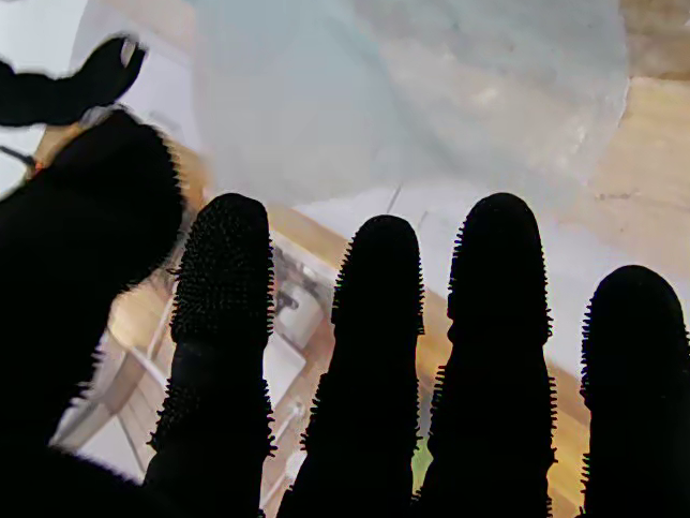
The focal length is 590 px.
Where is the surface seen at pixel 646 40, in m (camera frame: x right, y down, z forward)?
(0.093, -0.068, 0.180)

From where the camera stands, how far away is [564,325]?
551 mm

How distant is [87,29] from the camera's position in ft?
3.672

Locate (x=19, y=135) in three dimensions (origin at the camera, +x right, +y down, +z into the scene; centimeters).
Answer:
(-68.2, -25.9, 121.0)

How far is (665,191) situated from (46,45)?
1.183 m

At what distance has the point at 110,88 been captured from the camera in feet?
1.041

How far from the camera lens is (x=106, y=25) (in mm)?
1087

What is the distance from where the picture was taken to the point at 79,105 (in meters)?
0.312

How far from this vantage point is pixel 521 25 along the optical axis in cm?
21.8

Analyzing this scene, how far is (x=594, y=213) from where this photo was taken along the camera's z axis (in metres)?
0.442

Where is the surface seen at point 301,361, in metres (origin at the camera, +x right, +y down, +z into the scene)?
(-0.054, 0.127, 0.728)

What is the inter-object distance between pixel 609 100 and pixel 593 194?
171 mm

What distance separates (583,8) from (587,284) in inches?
15.92

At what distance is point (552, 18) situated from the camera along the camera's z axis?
0.200 meters

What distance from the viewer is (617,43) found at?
192mm
